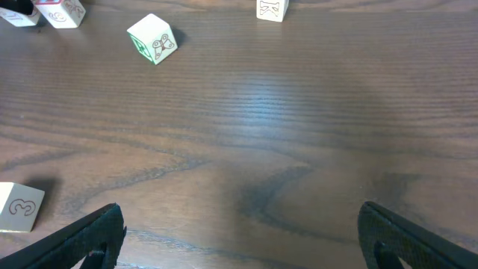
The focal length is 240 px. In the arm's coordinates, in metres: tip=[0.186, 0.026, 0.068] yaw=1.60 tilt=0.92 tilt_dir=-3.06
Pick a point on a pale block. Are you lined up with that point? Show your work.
Pale block: at (63, 12)
Spot straight below the gripper: (245, 239)
Offset right in the image ≈ -0.191 m
Offset up in the image ≈ 0.221 m
Image right, in the arm's axes = (cos(yaw), sin(yaw)) = (cos(1.60), sin(1.60)) = (-0.029, 1.000)
Image up, in the arm's axes = (-sin(yaw), cos(yaw)) = (-1.000, -0.029)
Move = offset right * image right + offset up * image up = -0.191 * (-0.029, 1.000) + 0.221 * (-1.000, -0.029) = (-0.215, -0.197) m
Goal = tip + move = (0.186, 0.026) + (-0.215, -0.197) = (-0.029, -0.171) m
Length of the move = sqrt((-0.215)^2 + (-0.197)^2) = 0.292 m
Lined up (within 0.02 m)? 0.292 >= 0.02, so no
